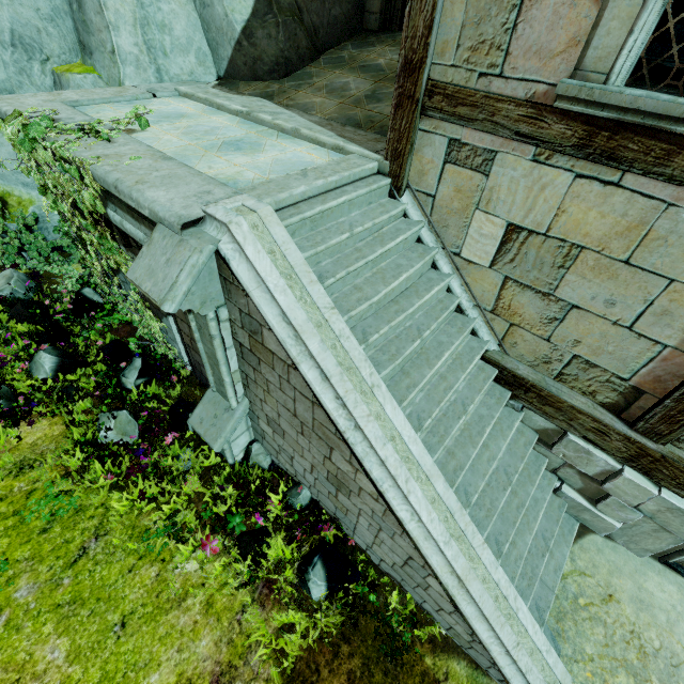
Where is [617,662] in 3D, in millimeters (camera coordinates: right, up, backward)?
(3219, -3744, -4000)

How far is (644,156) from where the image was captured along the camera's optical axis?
284cm

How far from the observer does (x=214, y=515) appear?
479 centimetres

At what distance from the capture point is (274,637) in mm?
3854

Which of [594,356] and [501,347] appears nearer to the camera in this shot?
[594,356]

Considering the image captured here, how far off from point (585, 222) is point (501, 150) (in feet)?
3.64

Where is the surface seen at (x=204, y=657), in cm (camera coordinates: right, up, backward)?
(-152, -349, -378)

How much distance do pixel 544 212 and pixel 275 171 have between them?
3.02 m

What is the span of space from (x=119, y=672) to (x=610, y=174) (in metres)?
6.97

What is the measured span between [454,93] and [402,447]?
3.64 metres

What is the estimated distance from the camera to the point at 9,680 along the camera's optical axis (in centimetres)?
346

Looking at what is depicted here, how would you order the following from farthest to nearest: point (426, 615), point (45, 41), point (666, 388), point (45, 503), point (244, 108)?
point (45, 41), point (244, 108), point (45, 503), point (426, 615), point (666, 388)

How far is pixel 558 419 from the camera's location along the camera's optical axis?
4.44m

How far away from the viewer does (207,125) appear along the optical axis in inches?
204

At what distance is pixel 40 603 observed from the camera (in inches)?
152

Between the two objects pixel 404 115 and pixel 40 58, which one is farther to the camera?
pixel 40 58

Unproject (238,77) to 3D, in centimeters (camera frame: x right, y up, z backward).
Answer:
(-205, 525, -679)

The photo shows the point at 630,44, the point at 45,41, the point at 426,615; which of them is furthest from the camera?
the point at 45,41

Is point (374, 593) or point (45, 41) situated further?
point (45, 41)

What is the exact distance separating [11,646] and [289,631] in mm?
2892

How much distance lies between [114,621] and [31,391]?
3.95 meters

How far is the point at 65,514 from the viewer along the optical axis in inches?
176

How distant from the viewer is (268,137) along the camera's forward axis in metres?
4.99
